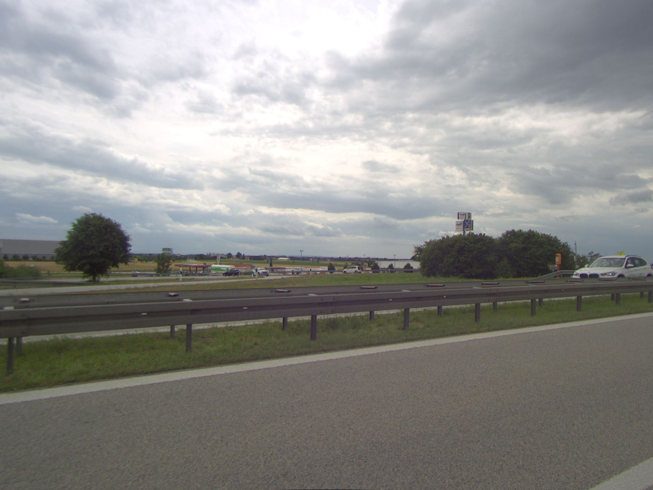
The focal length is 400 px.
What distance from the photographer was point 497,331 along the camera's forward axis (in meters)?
7.28

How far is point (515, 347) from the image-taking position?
20.2ft

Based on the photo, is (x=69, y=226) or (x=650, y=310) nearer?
(x=650, y=310)

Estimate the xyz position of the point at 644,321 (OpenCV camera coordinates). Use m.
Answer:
(6.81, 1.57, 8.55)

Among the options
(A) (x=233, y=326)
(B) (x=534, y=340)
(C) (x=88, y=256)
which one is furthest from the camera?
(C) (x=88, y=256)

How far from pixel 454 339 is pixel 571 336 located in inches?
92.9

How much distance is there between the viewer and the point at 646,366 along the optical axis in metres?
5.19

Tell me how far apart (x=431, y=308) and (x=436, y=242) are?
4240 cm

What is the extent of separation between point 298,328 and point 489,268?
45960 millimetres

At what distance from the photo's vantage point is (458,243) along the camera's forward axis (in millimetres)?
48462

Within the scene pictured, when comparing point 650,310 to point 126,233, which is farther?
point 126,233

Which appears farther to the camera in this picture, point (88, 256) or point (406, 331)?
point (88, 256)

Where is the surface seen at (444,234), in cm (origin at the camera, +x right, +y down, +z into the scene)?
(1476, -129, 5019)

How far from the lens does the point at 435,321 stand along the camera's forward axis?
8.13 meters

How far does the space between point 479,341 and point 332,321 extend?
8.67 ft

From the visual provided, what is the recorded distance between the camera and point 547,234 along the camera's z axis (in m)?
48.4

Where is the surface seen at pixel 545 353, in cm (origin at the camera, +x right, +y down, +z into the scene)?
(317, 150, 576)

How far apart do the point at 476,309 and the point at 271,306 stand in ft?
20.6

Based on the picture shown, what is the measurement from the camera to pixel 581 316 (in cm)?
913

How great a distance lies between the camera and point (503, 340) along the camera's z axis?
21.6 ft

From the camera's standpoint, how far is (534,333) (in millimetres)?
7120

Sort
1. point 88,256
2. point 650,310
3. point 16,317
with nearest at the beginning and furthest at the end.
point 16,317 < point 650,310 < point 88,256

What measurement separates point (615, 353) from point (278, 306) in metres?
5.00
